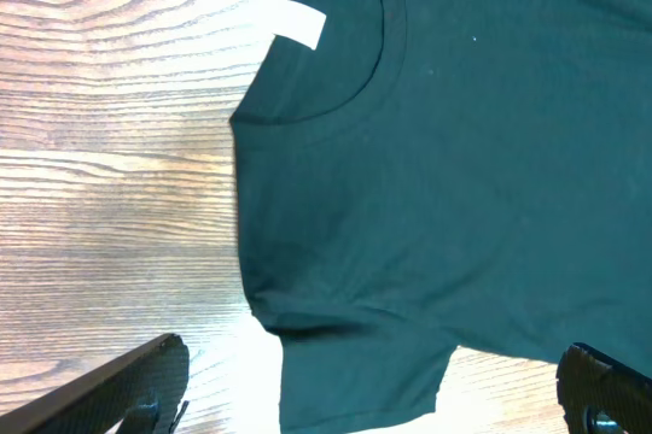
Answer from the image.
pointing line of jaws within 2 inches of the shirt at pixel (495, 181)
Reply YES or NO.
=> NO
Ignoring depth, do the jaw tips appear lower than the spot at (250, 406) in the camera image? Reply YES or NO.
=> NO
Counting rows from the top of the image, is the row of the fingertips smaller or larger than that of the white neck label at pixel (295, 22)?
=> larger
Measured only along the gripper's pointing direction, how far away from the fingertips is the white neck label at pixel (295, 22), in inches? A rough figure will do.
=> approx. 10 inches
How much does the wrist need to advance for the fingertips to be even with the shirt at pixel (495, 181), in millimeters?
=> approx. 276 millimeters
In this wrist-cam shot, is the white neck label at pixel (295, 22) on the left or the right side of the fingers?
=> left
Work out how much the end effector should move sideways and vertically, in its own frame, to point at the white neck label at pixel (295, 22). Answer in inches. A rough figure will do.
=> 2 inches left, then 3 inches up
